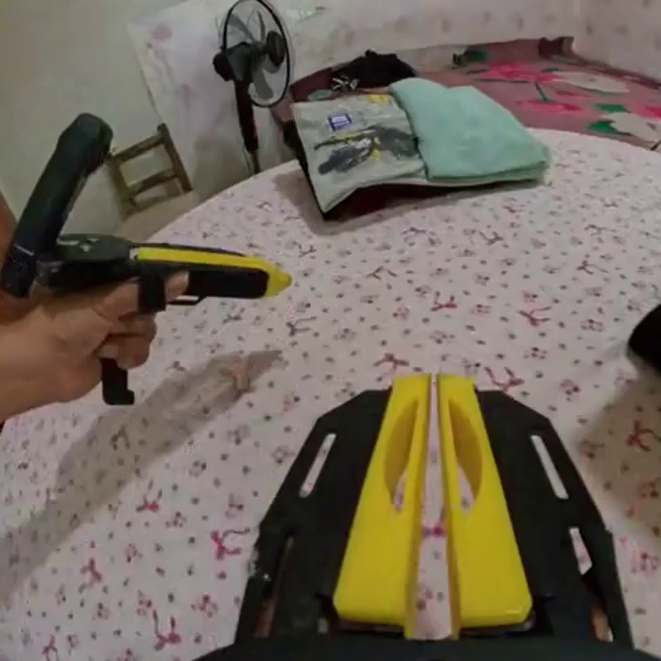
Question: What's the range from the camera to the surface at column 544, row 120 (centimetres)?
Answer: 93.4 centimeters.

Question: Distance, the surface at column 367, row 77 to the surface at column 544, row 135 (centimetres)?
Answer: 121.8 centimeters.

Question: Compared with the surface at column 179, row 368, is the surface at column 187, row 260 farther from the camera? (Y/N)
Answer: N.

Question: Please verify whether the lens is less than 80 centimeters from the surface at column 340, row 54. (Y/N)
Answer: N.

